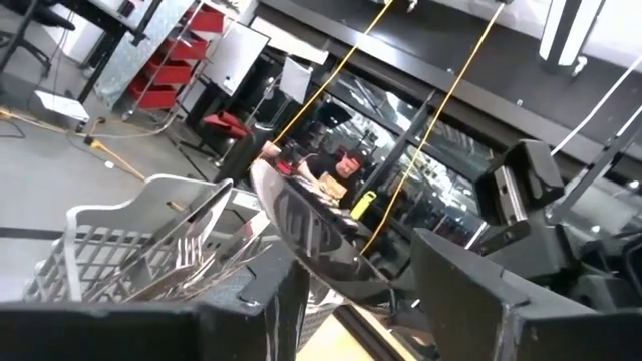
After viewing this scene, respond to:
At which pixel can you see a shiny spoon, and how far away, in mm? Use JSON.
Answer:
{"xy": [305, 231], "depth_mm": 91}

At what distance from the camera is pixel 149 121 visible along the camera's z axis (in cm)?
387.2

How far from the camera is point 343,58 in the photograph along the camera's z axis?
3958 millimetres

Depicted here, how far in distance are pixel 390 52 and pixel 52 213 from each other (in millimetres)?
3390

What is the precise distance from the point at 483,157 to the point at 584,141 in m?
0.84

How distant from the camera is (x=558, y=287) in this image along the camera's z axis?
0.16 m

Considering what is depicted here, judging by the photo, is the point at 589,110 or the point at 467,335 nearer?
the point at 467,335

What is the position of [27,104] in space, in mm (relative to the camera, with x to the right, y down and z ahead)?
(-2163, -579, 2346)

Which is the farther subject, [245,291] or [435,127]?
[435,127]

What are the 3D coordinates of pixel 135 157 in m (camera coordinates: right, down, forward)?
(-1.700, -0.237, 2.917)

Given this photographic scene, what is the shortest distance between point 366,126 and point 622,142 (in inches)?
91.35

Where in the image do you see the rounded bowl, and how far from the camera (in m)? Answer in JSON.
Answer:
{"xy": [291, 217], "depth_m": 0.089}

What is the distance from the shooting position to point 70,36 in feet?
11.21

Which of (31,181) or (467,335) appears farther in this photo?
(31,181)

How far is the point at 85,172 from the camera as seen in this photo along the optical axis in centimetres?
221.0

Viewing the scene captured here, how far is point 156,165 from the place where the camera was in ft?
10.08

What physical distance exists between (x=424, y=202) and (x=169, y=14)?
331.9cm

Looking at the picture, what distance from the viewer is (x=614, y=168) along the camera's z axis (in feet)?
9.55

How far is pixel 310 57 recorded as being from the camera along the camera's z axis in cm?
402.8
